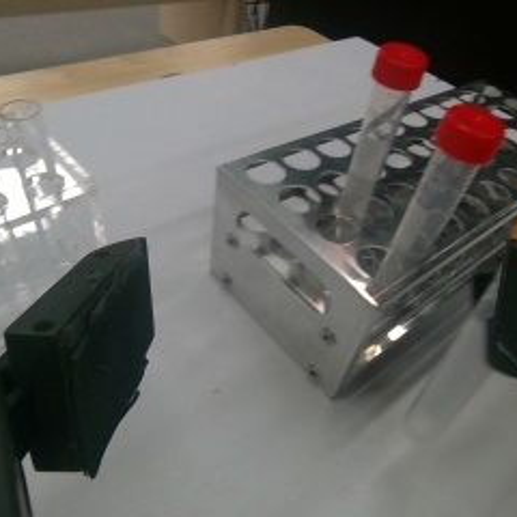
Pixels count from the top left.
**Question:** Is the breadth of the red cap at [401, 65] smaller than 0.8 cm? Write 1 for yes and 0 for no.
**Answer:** 0

